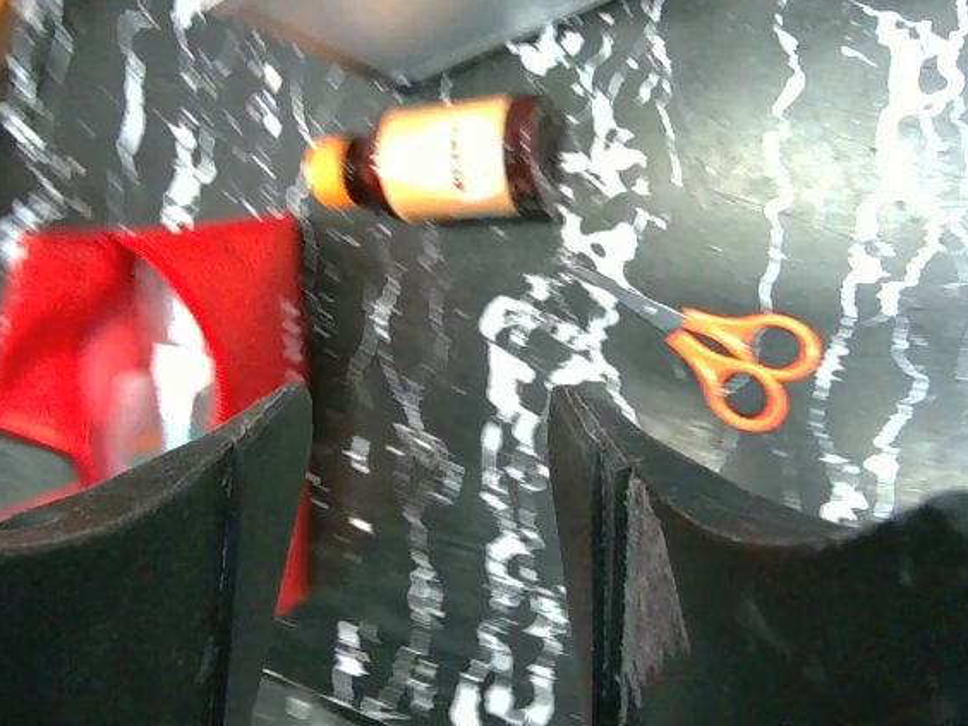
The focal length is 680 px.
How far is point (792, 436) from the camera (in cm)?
24.5
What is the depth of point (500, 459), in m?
0.291
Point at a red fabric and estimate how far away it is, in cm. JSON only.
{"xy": [232, 272], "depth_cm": 24.1}
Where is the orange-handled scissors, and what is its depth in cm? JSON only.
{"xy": [735, 332], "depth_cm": 24.8}
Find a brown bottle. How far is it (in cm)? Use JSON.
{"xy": [476, 158], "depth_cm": 23.8}
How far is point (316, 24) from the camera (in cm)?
22.0
